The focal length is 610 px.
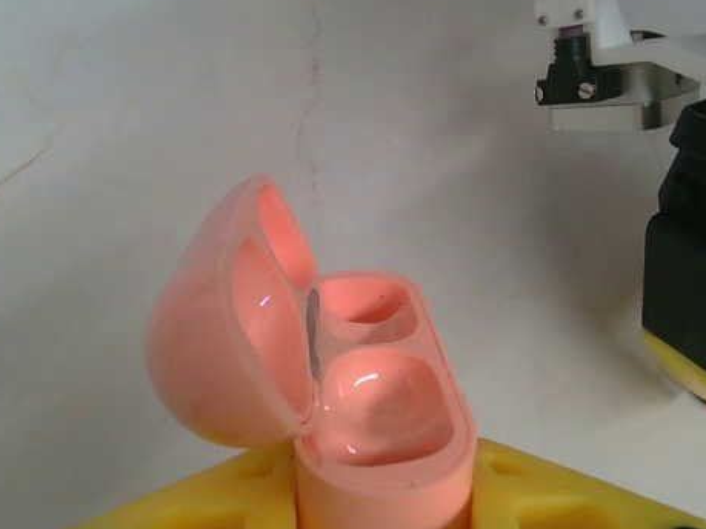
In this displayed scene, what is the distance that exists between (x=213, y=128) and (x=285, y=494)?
21.4cm

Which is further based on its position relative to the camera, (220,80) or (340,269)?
(220,80)

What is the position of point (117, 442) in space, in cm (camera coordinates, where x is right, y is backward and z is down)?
(-7.3, -19.1, 5.5)

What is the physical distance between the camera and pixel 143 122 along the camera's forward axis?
259 mm

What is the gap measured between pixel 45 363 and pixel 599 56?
205 millimetres

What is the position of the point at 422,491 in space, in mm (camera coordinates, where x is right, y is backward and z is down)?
(7, -63, 23)

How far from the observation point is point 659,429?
0.207m

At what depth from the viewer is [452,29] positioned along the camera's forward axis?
12.25 inches

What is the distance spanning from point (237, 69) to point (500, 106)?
125 mm

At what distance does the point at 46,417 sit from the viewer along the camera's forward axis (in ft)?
0.632

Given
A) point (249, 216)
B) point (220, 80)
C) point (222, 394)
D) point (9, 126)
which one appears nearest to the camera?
point (222, 394)

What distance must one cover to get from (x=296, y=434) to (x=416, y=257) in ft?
0.561

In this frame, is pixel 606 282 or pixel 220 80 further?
pixel 220 80

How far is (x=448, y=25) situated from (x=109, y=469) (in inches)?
10.17

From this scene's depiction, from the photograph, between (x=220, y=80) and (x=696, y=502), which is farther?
(x=220, y=80)

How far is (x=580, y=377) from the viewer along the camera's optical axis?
0.215 meters

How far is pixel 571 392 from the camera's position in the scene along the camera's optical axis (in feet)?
0.693

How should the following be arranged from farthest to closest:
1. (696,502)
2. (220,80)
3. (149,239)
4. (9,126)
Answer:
(220,80)
(9,126)
(149,239)
(696,502)

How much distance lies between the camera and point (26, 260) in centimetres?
22.0

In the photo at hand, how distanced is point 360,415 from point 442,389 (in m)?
0.011

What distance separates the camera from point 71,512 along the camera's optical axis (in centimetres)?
17.9

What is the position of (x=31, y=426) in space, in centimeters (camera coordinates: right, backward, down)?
(-9.9, -19.1, 5.0)

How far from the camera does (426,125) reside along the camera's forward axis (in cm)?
27.3
